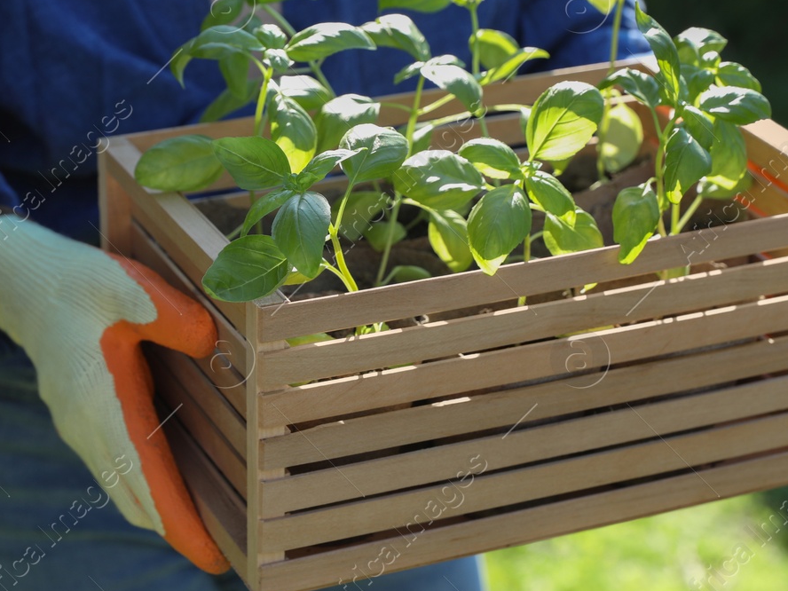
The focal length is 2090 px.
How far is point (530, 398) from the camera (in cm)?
107.5
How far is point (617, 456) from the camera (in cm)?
110.8
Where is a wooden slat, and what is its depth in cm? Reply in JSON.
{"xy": [566, 271], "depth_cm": 105.2}
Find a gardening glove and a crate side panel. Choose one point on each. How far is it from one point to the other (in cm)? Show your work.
Gardening glove: at (97, 360), depth ≈ 111.0 cm
Crate side panel: at (563, 396), depth ≈ 108.2 cm
Offset across the image ≈ 24.6 cm
Depth offset = 111.0 - 108.2 = 2.8 cm
Straight-line distance = sqrt(offset across the image^2 + depth offset^2) = sqrt(24.6^2 + 2.8^2) = 24.8 cm
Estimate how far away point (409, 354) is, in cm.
103.1
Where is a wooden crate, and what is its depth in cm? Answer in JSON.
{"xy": [521, 373], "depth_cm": 106.4}
